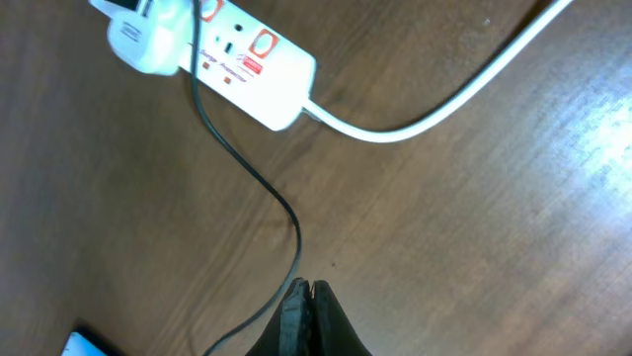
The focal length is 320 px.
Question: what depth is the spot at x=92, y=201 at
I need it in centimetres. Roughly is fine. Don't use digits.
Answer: thirty-five centimetres

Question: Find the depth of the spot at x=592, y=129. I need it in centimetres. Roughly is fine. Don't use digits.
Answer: twenty-three centimetres

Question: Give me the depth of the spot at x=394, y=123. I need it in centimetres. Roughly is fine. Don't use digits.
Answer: twenty-six centimetres

